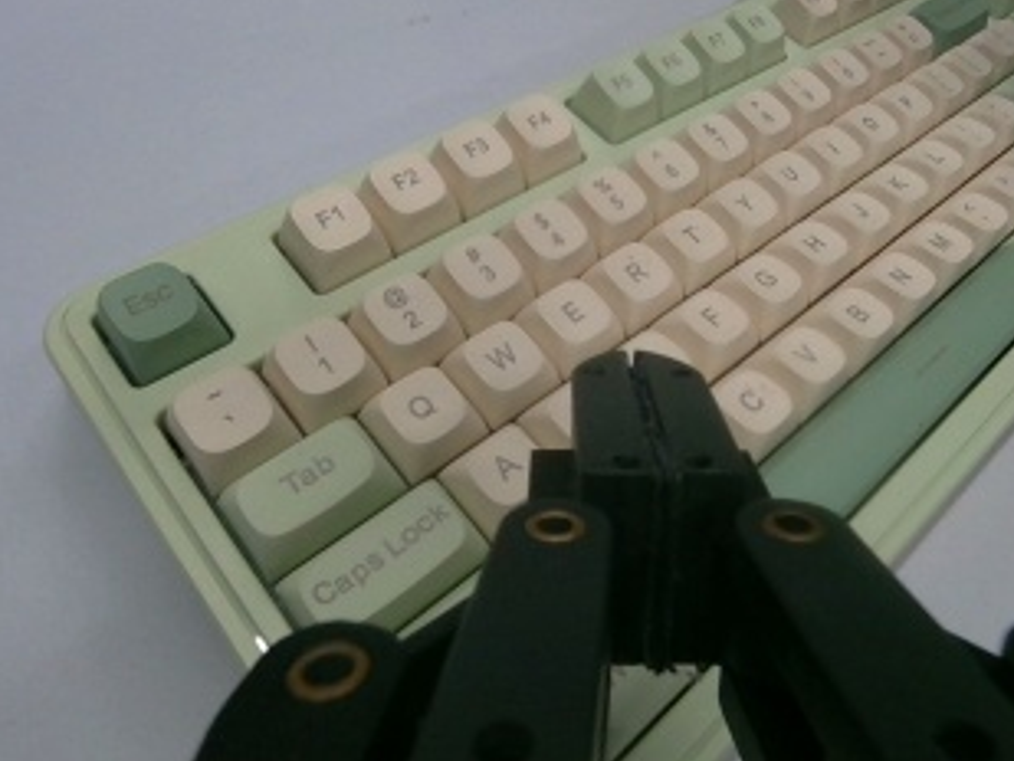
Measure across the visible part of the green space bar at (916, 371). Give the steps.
True span ≈ 1.7 cm
Endpoints: (891, 344), (946, 404)
Span in pixels = √((946 − 891)² + (404 − 344)²) = 81 px
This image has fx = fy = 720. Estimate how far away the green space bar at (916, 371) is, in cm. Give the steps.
Depth = focal length × true span ÷ span in pixels = 720 × 1.7 ÷ 81 = 15.1 cm
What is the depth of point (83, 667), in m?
0.129
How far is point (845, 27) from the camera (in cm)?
22.9
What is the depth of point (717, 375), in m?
0.149
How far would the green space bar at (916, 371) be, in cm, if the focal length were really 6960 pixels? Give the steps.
Depth = focal length × true span ÷ span in pixels = 6960 × 1.7 ÷ 81 = 146.1 cm
